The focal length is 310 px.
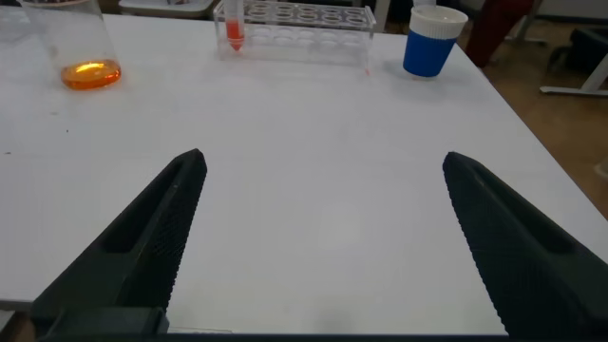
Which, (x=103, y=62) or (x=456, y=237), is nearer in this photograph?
(x=456, y=237)

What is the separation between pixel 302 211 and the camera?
0.287 metres

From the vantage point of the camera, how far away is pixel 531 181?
331mm

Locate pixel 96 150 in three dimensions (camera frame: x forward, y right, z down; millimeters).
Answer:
(330, -221, -26)

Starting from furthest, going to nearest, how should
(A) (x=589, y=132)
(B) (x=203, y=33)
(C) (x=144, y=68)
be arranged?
(A) (x=589, y=132)
(B) (x=203, y=33)
(C) (x=144, y=68)

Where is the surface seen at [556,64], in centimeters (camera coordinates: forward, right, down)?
(240.3, 200.9, -86.9)

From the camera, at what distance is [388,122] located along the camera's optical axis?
0.398 m

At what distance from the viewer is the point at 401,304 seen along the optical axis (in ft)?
0.752

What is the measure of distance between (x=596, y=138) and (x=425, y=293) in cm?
212.0

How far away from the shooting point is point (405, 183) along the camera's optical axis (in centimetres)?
32.0

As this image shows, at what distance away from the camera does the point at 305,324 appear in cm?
21.6

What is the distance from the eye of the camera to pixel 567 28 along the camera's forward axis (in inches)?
121.02

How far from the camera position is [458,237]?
0.274 meters

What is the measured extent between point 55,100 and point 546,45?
3.540m

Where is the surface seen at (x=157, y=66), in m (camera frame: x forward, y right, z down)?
(0.475, -0.223, -0.168)

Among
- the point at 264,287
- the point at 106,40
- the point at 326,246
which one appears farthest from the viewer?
the point at 106,40

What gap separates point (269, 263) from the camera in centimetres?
24.8

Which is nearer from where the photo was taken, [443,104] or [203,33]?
[443,104]

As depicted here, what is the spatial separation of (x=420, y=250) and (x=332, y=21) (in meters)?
0.354

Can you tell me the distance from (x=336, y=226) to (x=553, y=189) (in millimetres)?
243

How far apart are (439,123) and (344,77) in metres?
0.162

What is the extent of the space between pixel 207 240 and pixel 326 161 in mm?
151

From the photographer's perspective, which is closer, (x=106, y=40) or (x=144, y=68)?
(x=106, y=40)
